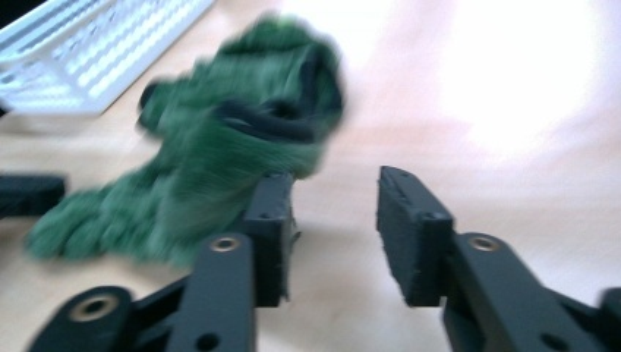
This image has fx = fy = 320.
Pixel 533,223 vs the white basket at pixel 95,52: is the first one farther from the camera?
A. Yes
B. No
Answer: B.
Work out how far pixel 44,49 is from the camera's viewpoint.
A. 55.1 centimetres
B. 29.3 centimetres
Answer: B.
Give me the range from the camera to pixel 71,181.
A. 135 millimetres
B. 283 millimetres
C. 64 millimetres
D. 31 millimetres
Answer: B.
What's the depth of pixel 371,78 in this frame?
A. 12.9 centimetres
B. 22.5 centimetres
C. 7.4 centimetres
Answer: B.
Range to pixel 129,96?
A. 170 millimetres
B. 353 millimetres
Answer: B.
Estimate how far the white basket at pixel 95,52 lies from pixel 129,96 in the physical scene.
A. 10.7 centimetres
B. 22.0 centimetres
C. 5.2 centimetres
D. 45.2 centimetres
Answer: C.
